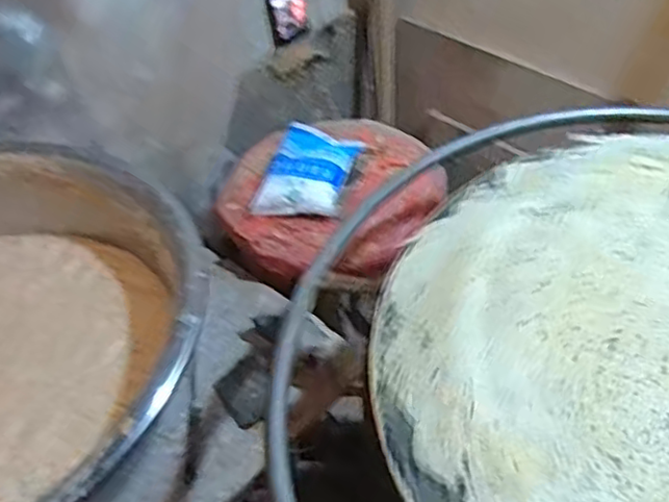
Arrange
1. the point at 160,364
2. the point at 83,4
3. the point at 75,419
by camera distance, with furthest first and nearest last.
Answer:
the point at 83,4, the point at 75,419, the point at 160,364

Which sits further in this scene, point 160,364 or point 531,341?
point 160,364

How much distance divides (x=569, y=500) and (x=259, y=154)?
75.5cm

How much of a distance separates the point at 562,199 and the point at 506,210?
2.57 inches

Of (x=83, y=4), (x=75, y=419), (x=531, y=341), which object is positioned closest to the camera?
(x=531, y=341)

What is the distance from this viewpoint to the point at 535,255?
2.193 feet

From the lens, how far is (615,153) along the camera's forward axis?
76.7cm

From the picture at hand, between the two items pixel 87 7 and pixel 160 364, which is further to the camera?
pixel 87 7

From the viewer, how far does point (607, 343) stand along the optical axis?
581mm

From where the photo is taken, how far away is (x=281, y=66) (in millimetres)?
1252

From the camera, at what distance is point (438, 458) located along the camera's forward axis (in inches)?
20.46

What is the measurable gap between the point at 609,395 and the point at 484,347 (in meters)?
0.11

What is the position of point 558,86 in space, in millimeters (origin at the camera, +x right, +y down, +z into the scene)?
(400, -291, 1184)

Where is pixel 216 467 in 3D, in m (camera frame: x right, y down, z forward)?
(-0.126, 0.240, 0.779)

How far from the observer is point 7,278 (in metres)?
0.93

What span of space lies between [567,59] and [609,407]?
2.585 ft

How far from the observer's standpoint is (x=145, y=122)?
108.5 cm

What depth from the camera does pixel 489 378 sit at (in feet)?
1.87

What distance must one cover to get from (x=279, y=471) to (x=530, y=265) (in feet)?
1.01

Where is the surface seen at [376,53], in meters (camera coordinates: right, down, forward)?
(0.089, -0.390, 1.371)

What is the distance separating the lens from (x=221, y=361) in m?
0.89

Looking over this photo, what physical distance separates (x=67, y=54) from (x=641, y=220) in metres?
0.81
